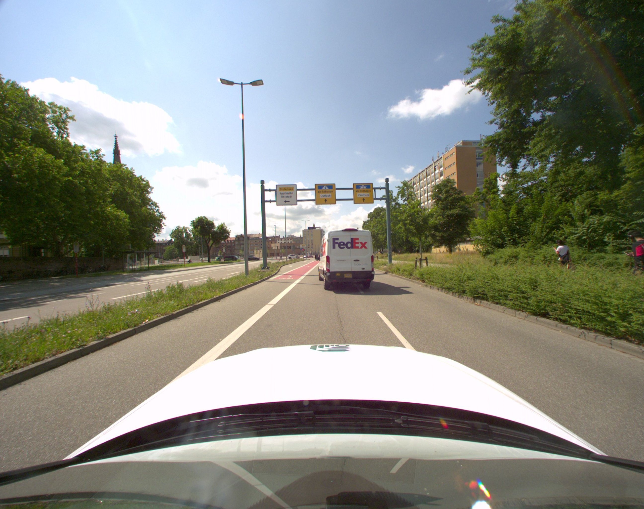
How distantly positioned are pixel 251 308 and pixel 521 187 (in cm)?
3053

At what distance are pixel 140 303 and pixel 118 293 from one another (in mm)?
7490

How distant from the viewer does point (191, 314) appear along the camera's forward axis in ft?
20.3

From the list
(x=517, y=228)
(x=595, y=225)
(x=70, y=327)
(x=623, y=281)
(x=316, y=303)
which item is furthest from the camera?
(x=517, y=228)

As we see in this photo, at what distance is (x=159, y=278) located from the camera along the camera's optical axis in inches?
907

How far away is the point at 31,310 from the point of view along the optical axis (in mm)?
8630

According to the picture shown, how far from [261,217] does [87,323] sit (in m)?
15.6

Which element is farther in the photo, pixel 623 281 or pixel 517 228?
pixel 517 228

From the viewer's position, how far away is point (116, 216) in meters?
27.0

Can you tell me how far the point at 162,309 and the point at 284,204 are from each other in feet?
50.4

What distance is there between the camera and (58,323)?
5.07 meters

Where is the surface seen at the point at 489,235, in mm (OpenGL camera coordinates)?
(13611, 1409, -20157)

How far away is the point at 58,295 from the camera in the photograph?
13341 mm

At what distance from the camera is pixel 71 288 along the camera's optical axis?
674 inches

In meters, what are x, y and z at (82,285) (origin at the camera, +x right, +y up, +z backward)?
(-18.77, -2.46, -18.56)

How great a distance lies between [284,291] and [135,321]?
5.58 metres

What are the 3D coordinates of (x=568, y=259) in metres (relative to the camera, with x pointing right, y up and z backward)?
(9.77, -0.24, -9.74)

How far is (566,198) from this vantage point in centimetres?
2259

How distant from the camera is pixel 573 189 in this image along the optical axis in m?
21.3

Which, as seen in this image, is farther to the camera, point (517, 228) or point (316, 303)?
point (517, 228)

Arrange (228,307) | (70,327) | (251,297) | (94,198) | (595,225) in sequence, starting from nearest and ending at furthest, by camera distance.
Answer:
(70,327)
(228,307)
(251,297)
(595,225)
(94,198)

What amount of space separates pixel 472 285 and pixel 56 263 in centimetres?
4172
